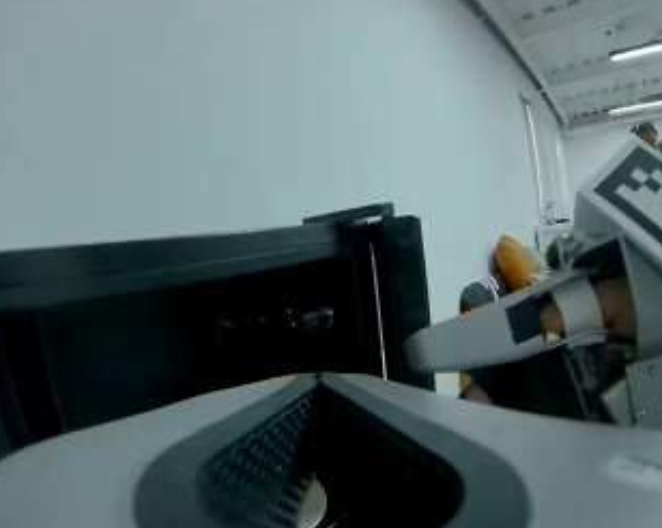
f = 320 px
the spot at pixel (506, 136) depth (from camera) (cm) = 233.4
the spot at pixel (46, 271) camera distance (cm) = 14.9
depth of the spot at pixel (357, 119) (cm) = 100.8
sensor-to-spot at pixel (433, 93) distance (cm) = 144.2
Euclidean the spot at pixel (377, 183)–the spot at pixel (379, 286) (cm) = 79.7
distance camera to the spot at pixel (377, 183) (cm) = 107.7
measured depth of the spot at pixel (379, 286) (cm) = 34.6
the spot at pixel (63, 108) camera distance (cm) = 41.3
